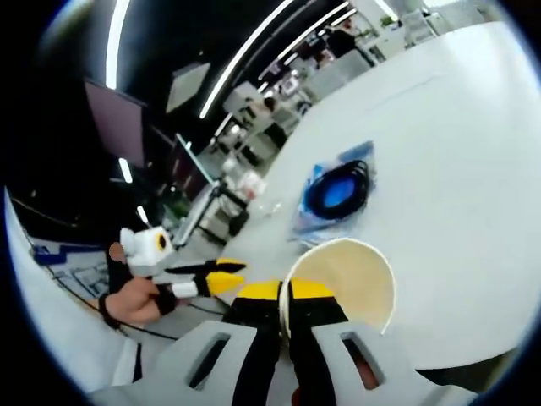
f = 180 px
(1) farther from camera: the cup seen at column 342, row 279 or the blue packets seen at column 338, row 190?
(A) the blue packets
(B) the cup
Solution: A
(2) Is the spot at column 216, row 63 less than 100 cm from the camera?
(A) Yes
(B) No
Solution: B
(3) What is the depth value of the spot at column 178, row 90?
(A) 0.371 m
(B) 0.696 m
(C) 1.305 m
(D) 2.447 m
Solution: D
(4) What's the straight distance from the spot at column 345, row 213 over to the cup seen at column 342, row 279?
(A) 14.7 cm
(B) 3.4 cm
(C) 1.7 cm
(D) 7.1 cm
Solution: A
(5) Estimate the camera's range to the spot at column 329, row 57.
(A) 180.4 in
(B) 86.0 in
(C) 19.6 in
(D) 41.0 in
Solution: B
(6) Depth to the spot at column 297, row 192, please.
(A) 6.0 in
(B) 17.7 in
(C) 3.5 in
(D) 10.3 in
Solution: B
